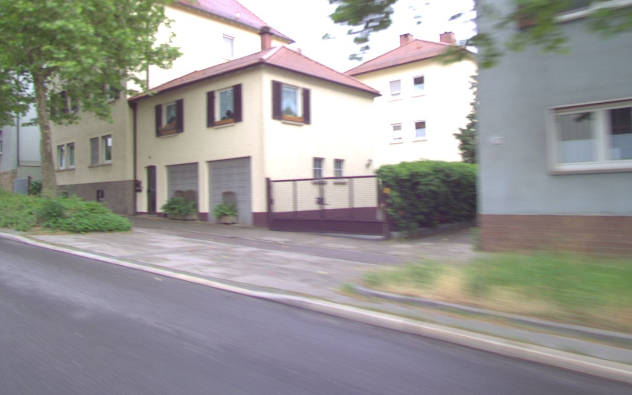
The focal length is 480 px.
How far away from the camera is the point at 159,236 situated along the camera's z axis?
13.6 metres

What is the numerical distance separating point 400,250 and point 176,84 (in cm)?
1364

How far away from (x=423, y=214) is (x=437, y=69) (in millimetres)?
17036

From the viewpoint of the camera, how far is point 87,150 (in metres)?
24.3

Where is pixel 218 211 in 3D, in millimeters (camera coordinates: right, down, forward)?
(-3656, 500, 17763)

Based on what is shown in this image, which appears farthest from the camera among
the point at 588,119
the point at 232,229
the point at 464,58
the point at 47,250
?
the point at 232,229

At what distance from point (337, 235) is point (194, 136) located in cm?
775

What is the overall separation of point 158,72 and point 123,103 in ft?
7.75

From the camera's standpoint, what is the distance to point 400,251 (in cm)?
1144

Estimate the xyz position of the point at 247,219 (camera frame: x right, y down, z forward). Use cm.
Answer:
(-245, 76, 1715)

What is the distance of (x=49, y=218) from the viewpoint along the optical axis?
1252cm

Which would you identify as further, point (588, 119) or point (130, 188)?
point (130, 188)

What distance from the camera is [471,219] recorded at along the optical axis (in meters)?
17.2

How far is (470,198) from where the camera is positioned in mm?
16772

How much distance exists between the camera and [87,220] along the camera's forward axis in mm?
13263

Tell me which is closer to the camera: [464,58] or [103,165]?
[464,58]

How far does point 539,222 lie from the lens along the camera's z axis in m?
10.4

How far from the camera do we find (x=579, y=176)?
984 centimetres

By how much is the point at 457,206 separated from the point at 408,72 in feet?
53.2

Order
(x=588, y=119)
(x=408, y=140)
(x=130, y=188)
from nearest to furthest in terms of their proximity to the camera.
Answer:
1. (x=588, y=119)
2. (x=130, y=188)
3. (x=408, y=140)

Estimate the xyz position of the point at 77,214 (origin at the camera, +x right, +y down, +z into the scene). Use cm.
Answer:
(-662, 46, 1318)

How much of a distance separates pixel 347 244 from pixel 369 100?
10.5 meters

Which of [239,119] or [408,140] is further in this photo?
[408,140]
